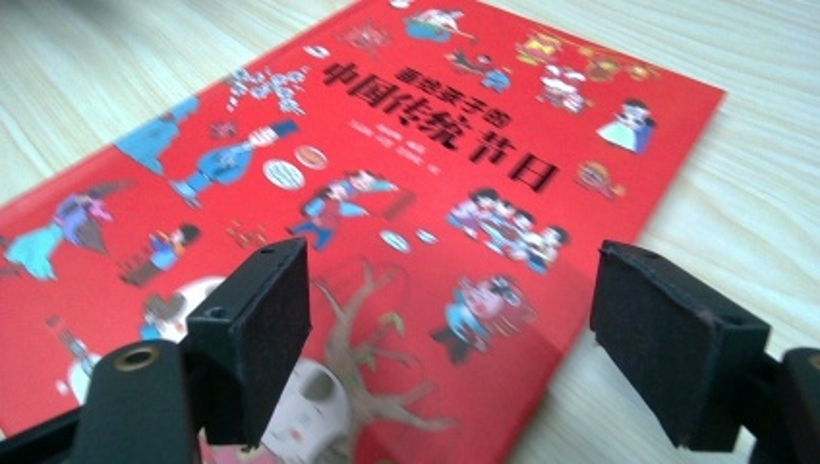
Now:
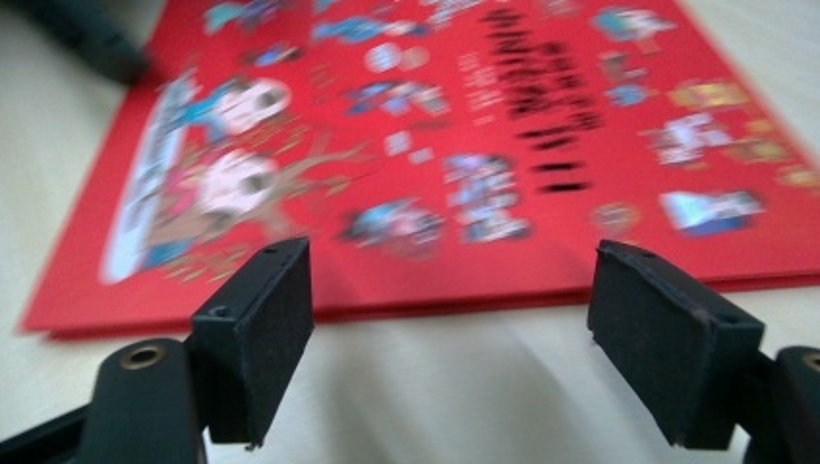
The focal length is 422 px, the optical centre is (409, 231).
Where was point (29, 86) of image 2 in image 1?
out of view
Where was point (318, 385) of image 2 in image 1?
hidden
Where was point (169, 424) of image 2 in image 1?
on the gripper
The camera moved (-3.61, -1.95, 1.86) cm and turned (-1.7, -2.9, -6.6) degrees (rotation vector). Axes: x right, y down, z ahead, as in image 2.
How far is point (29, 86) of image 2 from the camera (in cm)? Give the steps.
In image 1: out of view, so can't triangulate
Estimated depth ~ 17.9 cm
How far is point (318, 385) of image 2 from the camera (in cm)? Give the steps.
In image 1: hidden, so can't triangulate
Estimated depth ~ 11.3 cm
